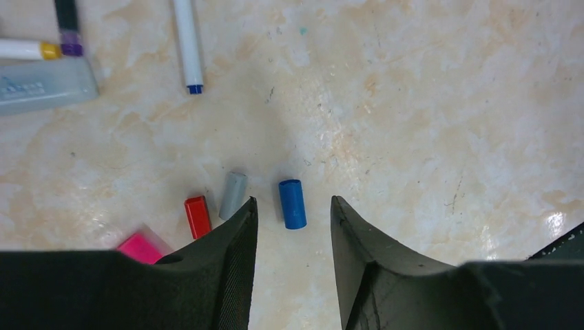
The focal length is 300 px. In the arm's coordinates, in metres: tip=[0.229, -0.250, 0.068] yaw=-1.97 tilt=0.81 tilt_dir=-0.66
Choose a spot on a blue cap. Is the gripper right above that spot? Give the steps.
Blue cap: at (290, 185)
Where the gripper would land: (278, 188)
Error right in the picture: about 0.007 m
Error up in the picture: about 0.002 m
Picture right, in the arm's axes = (cos(yaw), sin(yaw)) = (cos(-1.97), sin(-1.97)) = (-0.389, -0.921)
Picture up, in the arm's axes = (-sin(yaw), cos(yaw)) = (0.921, -0.389)
Move = error right * picture right + error up * picture up = 0.007 * (-0.389, -0.921) + 0.002 * (0.921, -0.389) = (-0.001, -0.007) m
Target = tip + move = (0.229, -0.250) + (-0.001, -0.007) = (0.228, -0.257) m
Distance to move = sqrt((-0.001)^2 + (-0.007)^2) = 0.007 m
Lined up (within 0.02 m)? 0.007 < 0.02, so yes
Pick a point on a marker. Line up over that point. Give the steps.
Marker: at (191, 55)
Where the gripper would land: (278, 188)
Error right in the picture: about -0.052 m
Error up in the picture: about 0.081 m
Picture right, in the arm's axes = (cos(yaw), sin(yaw)) = (cos(-1.97), sin(-1.97)) = (-0.389, -0.921)
Picture up, in the arm's axes = (-sin(yaw), cos(yaw)) = (0.921, -0.389)
Move = error right * picture right + error up * picture up = -0.052 * (-0.389, -0.921) + 0.081 * (0.921, -0.389) = (0.095, 0.016) m
Target = tip + move = (0.229, -0.250) + (0.095, 0.016) = (0.324, -0.234) m
Distance to move = sqrt(0.095^2 + 0.016^2) = 0.096 m
Already lined up (within 0.02 m)? 0.096 >= 0.02, so no
